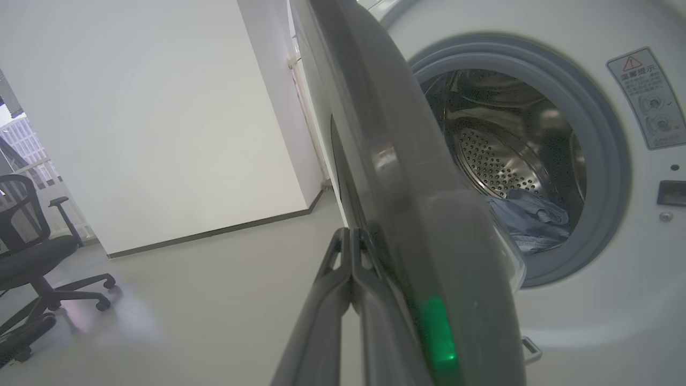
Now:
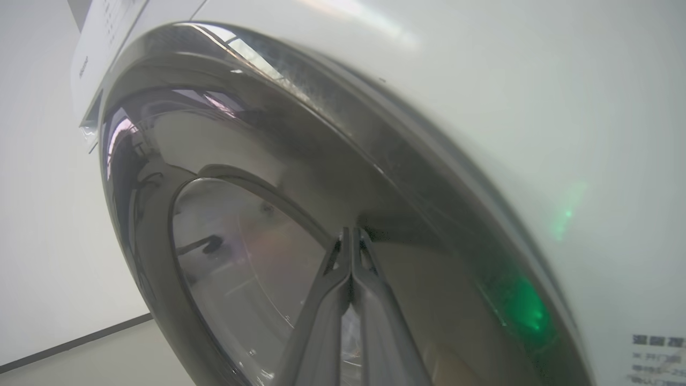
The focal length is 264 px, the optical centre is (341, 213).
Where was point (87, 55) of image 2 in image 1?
out of view
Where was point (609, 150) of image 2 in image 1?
out of view
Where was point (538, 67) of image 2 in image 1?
out of view
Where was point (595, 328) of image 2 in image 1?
out of view
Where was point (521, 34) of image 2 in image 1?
out of view
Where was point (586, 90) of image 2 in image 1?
out of view
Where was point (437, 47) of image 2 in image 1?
out of view
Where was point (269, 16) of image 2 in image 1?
out of view
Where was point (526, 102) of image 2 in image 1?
out of view
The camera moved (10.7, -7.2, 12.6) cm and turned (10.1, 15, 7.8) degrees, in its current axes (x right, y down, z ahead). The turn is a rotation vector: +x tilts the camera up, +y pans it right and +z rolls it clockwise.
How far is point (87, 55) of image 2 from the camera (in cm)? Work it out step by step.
In image 1: out of view, so can't triangulate
Depth by eye ≈ 29.0 cm
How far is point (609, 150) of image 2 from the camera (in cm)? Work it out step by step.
In image 1: out of view, so can't triangulate
Depth by eye ≈ 9.0 cm
